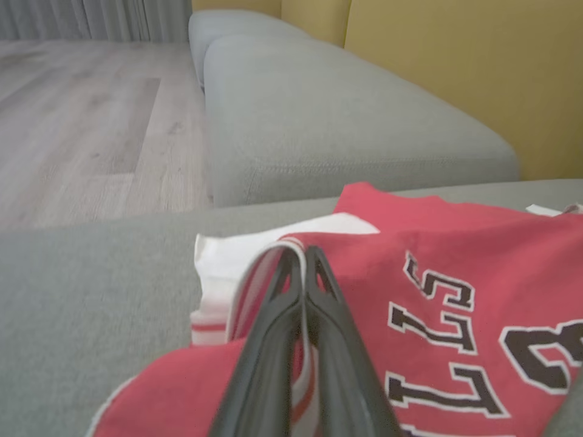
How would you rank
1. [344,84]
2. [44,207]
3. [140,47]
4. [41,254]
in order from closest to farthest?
[41,254] < [344,84] < [44,207] < [140,47]

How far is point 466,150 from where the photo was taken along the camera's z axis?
1.653ft

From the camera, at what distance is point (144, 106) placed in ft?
4.867

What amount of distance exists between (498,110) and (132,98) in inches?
64.07

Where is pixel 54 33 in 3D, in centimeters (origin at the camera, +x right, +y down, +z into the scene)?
(-210.0, -164.2, 264.3)

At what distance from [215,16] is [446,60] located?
1.421m

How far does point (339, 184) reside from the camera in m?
0.442

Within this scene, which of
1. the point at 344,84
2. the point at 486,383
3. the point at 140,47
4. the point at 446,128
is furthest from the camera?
the point at 140,47

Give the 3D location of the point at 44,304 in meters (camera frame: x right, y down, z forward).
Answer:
(-0.145, 0.051, 0.172)

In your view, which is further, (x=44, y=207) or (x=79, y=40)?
(x=79, y=40)

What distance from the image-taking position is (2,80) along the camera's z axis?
1.677 metres

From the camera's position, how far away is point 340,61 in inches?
34.75

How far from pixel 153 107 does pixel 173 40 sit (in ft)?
6.200

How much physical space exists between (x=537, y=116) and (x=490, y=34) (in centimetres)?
23.1

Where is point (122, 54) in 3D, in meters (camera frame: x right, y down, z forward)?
(-1.303, -1.273, 2.341)

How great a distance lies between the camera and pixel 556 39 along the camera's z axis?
0.518 meters

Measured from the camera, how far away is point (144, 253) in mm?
216

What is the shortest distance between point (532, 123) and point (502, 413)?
0.656 meters

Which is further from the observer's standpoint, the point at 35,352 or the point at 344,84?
the point at 344,84

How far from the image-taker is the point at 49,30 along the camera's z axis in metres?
2.622

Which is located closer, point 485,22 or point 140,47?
point 485,22

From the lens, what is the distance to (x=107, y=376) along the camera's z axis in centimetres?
13.9

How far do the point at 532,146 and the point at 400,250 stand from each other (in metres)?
0.616
